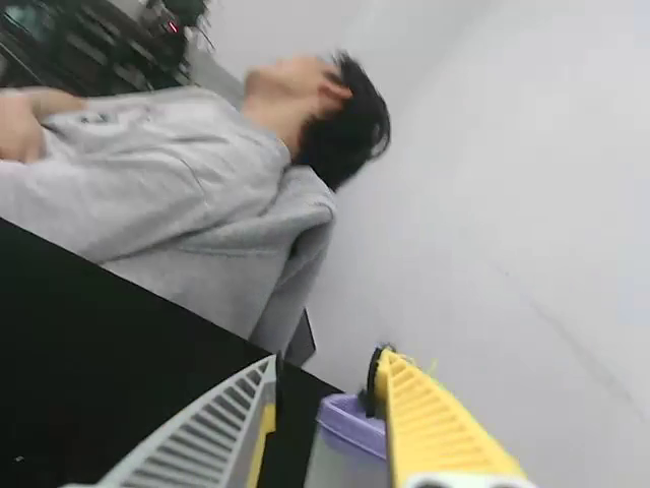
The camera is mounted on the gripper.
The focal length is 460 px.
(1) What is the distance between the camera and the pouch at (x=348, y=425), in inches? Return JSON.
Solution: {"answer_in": 8.1}
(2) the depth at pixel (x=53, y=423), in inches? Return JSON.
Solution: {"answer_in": 12.5}
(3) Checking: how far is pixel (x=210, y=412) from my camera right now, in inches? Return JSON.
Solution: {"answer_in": 3.7}
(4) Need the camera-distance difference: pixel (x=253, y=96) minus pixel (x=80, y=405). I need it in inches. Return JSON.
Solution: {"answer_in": 13.3}
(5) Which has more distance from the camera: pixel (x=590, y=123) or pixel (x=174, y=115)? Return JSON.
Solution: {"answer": "pixel (x=590, y=123)"}
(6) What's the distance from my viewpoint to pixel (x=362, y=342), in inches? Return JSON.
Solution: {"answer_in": 40.3}
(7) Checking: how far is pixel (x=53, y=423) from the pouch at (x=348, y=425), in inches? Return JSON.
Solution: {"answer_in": 9.0}
